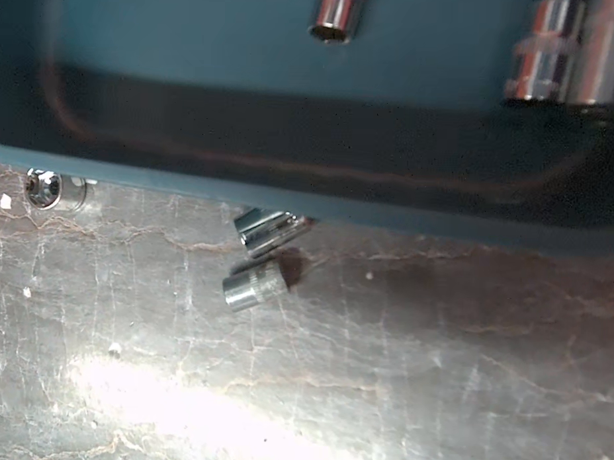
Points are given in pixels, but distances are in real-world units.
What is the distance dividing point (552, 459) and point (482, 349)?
4.1 centimetres

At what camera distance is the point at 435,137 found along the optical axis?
0.599 ft

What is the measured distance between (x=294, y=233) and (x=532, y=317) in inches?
3.39

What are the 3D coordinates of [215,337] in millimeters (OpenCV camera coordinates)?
(-40, 43, 188)

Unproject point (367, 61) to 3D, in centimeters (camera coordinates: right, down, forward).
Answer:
(2.0, -5.9, 18.3)

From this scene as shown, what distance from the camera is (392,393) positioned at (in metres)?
0.187

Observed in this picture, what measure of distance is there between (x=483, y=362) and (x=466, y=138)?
7.6 centimetres

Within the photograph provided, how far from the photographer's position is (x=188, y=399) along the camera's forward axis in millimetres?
189

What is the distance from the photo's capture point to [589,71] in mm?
168

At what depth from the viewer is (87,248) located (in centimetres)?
18.9

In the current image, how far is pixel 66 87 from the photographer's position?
0.604 ft

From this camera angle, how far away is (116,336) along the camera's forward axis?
0.620ft

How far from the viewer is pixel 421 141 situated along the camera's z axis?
18.2 cm

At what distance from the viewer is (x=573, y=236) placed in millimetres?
120

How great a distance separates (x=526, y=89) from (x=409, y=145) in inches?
1.41

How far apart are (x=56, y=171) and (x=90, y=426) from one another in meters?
0.128

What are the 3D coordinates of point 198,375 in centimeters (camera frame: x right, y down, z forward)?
(-4.8, 5.9, 18.8)

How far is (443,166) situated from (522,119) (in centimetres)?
2.7
